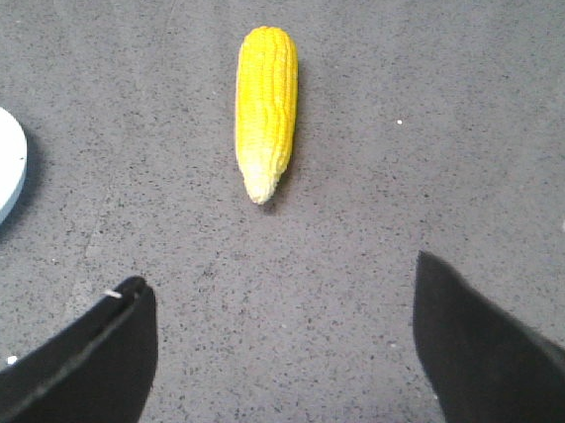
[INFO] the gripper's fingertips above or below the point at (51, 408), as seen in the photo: Above
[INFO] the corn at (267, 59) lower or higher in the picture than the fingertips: Higher
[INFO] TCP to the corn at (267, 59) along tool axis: 0.306 metres
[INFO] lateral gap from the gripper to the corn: Left 0.015 metres
